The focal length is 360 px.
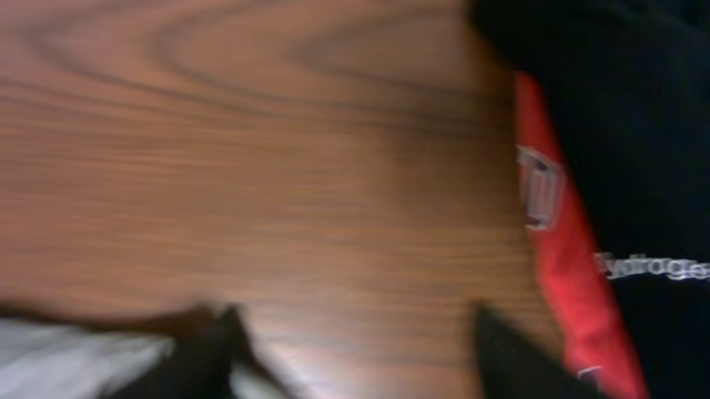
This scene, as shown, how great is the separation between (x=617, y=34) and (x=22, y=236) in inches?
16.03

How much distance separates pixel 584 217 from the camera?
0.716 feet

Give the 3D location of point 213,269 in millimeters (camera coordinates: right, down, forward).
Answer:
(-88, 46, 228)

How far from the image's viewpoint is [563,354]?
21.6cm

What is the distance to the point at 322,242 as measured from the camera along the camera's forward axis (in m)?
0.228

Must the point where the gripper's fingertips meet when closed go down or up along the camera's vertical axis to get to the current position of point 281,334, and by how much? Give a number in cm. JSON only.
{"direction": "down", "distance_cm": 5.0}

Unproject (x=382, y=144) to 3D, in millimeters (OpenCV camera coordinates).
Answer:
(20, -35, 233)

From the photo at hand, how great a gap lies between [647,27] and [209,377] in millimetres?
301

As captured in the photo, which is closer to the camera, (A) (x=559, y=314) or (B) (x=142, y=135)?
(A) (x=559, y=314)

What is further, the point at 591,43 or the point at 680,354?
the point at 591,43

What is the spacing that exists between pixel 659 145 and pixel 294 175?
0.225 meters

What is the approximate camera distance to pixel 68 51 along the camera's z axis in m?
0.249

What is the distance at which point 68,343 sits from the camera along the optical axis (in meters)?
0.225

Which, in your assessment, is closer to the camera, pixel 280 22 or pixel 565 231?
pixel 565 231

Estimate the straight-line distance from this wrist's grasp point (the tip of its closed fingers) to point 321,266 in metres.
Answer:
0.133

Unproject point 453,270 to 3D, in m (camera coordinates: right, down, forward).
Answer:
(0.063, 0.045, 0.223)

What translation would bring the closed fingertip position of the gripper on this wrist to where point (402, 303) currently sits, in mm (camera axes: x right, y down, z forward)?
(31, 30, 127)

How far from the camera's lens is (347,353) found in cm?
22.0

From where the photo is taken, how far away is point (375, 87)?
238 mm

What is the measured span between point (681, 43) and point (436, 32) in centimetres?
15.0

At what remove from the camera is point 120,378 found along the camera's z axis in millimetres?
219

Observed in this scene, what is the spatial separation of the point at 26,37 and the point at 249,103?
0.552 ft

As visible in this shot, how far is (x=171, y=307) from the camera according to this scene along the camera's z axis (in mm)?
227

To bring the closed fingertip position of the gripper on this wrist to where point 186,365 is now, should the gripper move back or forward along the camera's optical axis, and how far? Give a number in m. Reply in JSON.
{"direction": "back", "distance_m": 0.023}

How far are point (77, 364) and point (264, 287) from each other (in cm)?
12.7
